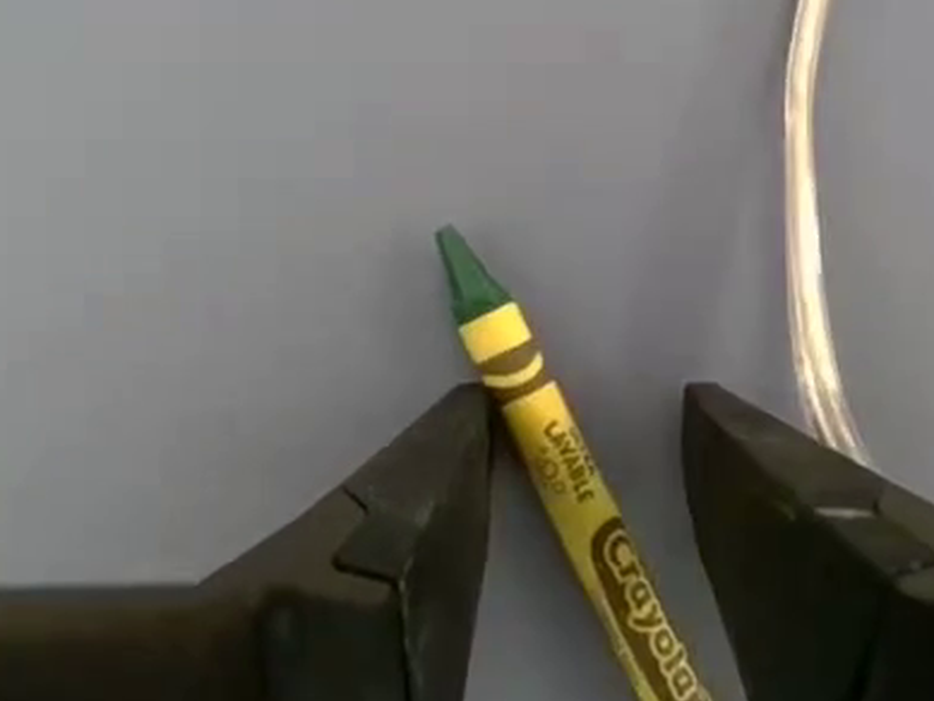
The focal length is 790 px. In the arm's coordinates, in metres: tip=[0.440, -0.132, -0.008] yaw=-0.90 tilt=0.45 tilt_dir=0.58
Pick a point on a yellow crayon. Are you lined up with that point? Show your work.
Yellow crayon: pixel (493, 325)
Going straight down, the gripper lands at: (581, 432)
Gap right in the image ≈ -0.012 m
Gap up in the image ≈ 0.015 m
Image right, in the arm's axes = (cos(yaw), sin(yaw)) = (cos(-0.90), sin(-0.90)) = (0.622, -0.783)
Image up, in the arm's axes = (-sin(yaw), cos(yaw)) = (0.783, 0.622)
Move = gap right × image right + gap up × image up = -0.012 × (0.622, -0.783) + 0.015 × (0.783, 0.622) = (0.004, 0.019) m
New position = tip + move = (0.440, -0.132) + (0.004, 0.019) = (0.444, -0.113) m
Length of the move = √(0.004² + 0.019²) = 0.019 m
Lined up (within 0.02 m)? 0.019 < 0.02, so yes
